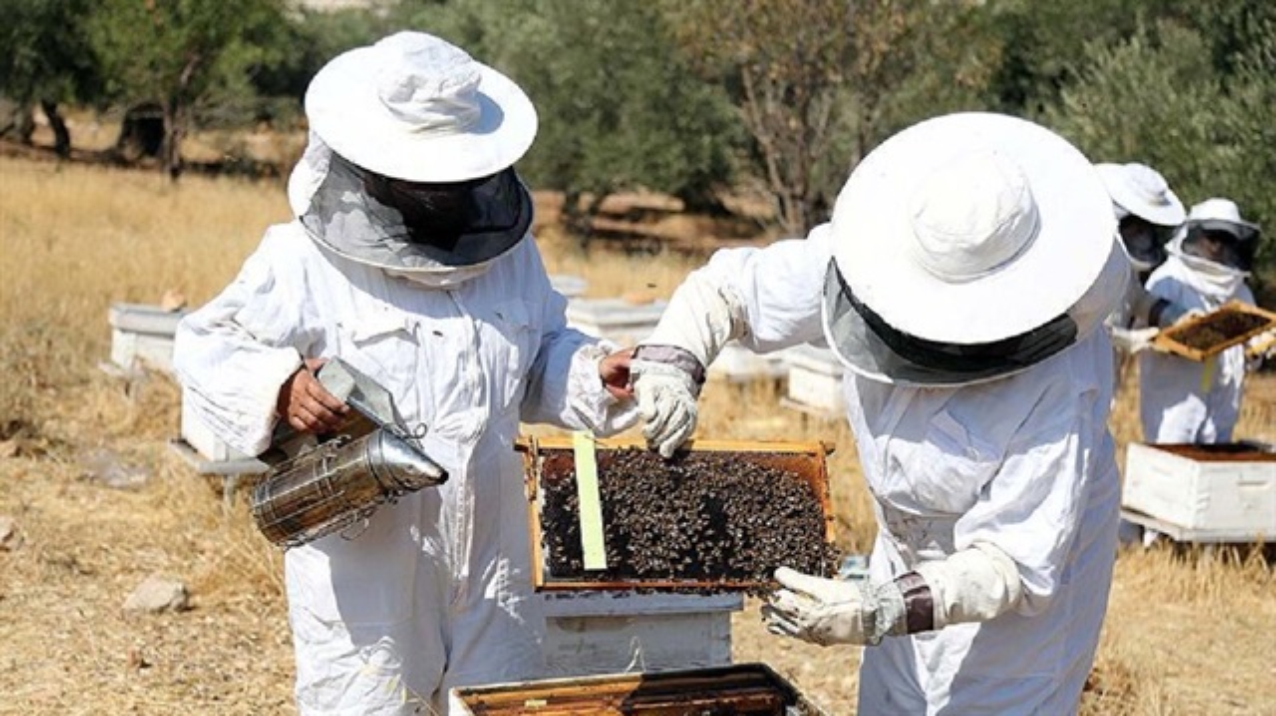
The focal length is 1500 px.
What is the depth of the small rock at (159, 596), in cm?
693.8
